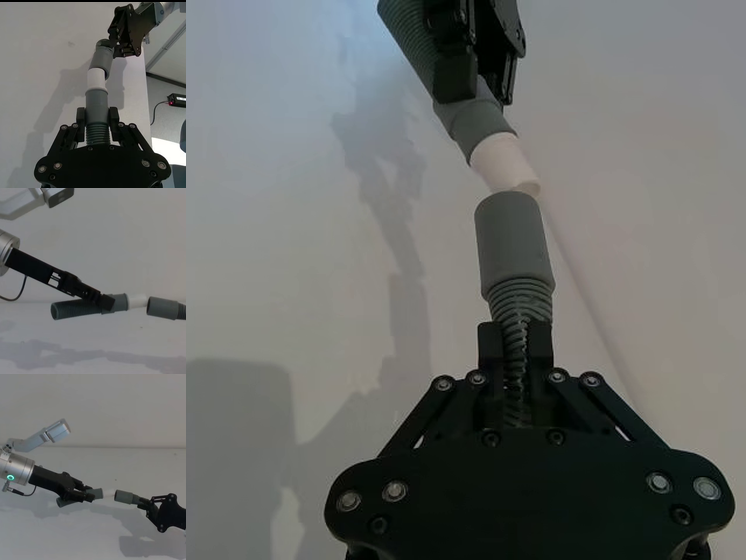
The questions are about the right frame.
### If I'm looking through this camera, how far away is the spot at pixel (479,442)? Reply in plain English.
Roughly 115 mm from the viewpoint.

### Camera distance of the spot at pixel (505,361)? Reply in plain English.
164 mm from the camera.

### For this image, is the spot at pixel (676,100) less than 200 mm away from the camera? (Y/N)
N

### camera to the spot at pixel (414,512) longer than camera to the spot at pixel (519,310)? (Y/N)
N

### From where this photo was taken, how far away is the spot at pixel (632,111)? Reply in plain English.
594 mm, roughly.

